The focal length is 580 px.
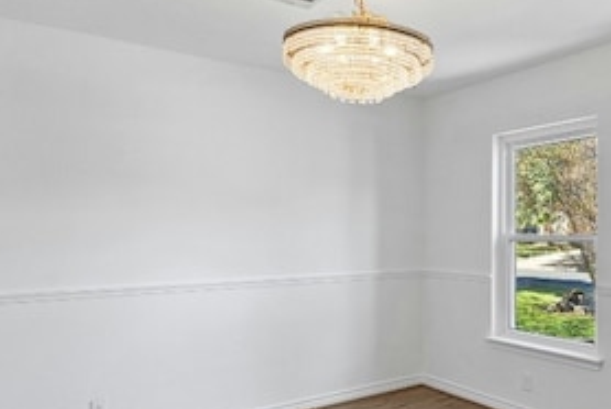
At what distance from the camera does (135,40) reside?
3.88m

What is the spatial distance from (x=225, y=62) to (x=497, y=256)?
239 cm

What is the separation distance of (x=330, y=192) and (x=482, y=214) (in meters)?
1.19

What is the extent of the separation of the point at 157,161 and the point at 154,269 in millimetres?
683

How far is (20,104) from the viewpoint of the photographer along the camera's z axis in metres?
3.63

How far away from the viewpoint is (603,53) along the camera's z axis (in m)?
3.35

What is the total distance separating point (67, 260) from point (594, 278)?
3.25 m

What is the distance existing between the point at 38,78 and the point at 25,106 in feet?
0.59

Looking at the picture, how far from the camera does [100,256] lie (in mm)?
3795

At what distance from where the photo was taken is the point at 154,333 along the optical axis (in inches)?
153

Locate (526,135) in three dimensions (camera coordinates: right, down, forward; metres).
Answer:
(1.63, -0.50, 4.02)

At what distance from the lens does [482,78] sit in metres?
4.24

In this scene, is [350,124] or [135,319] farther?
[350,124]

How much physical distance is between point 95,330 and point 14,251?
0.62 m

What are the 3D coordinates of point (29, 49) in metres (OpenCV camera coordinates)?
(-1.46, -0.84, 3.66)

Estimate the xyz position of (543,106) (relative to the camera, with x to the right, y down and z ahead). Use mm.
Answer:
(1656, -673, 3779)

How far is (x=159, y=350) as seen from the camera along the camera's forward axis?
3.89 m

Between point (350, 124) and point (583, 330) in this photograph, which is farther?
point (350, 124)

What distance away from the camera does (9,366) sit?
11.6 ft

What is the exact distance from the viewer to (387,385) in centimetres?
465

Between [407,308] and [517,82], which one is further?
[407,308]
